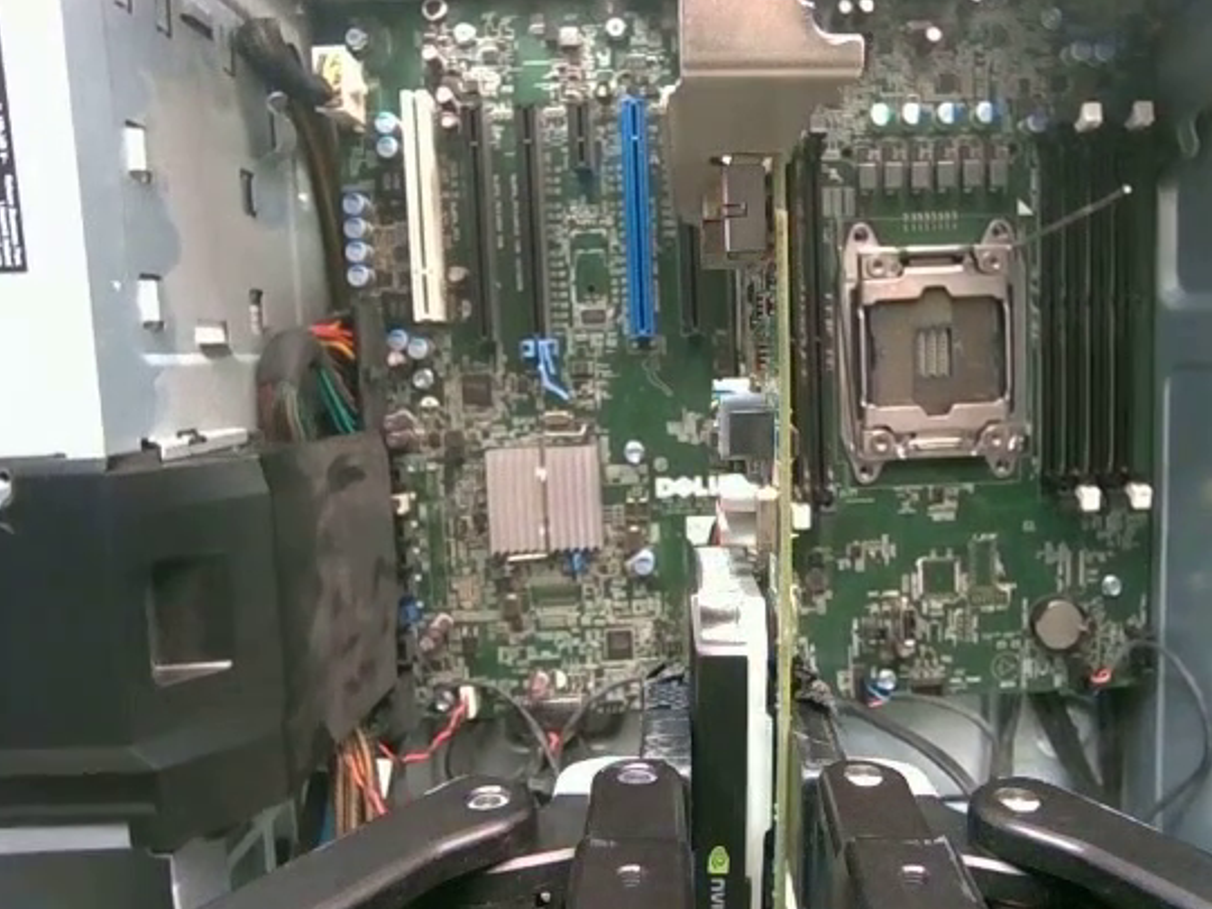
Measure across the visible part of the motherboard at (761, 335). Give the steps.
Actual size ≈ 31.0 cm
Edge pixels: (366, 372), (1148, 300)
Apparent size = √((1148 − 366)² + (372 − 300)²) = 785 px
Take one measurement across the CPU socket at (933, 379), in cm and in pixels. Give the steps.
Actual size ≈ 8.4 cm
Edge pixels: (930, 246), (935, 459)
Apparent size = √((935 − 930)² + (459 − 246)²) = 213 px
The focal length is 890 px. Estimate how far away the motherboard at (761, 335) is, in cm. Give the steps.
Depth = focal length × actual size / apparent size = 890 × 31.0 / 785 = 35.1 cm
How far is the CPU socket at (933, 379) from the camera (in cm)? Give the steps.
Depth = focal length × actual size / apparent size = 890 × 8.4 / 213 = 35.1 cm
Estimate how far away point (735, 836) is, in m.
0.123
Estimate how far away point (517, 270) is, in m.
0.347
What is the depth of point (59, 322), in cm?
20.4
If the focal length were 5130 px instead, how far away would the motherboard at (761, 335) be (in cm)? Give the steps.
Depth = focal length × actual size / apparent size = 5130 × 31.0 / 785 = 202.6 cm
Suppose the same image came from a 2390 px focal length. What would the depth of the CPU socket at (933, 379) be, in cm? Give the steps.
Depth = focal length × actual size / apparent size = 2390 × 8.4 / 213 = 94.3 cm
